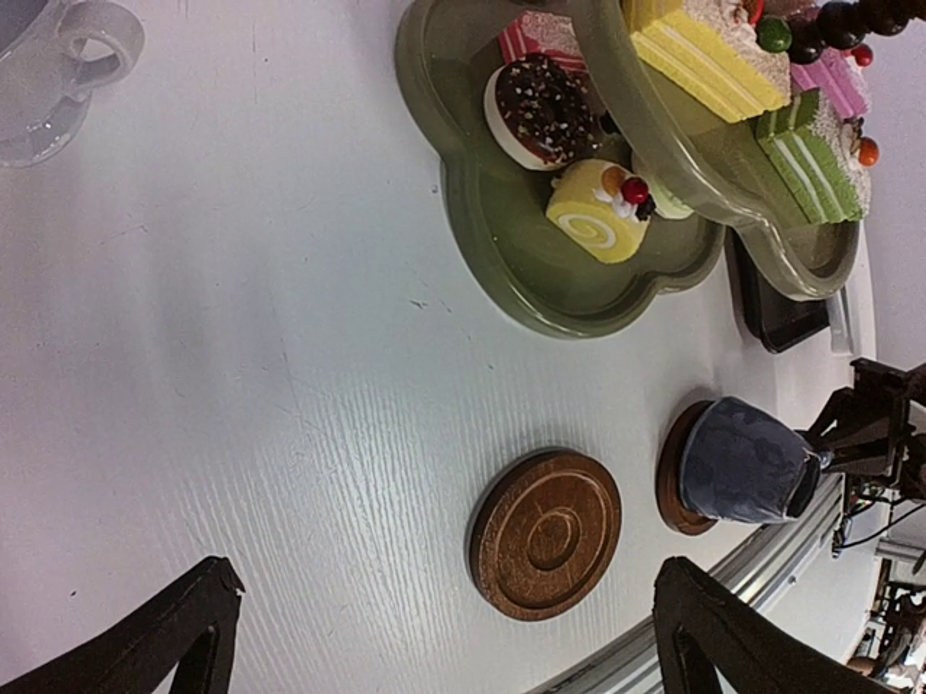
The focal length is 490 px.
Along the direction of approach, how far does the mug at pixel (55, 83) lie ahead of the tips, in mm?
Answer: 91 millimetres.
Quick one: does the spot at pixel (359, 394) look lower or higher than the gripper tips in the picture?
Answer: Higher.
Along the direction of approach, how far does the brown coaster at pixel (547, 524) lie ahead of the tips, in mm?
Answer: 141 millimetres.
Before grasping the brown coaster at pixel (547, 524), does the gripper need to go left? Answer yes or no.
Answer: No.
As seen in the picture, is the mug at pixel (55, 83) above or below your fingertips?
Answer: Above.
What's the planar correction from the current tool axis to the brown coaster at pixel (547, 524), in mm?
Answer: 58 millimetres right, 130 millimetres down.
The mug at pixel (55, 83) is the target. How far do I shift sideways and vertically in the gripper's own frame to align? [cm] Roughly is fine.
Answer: 15 centimetres left, 12 centimetres up.
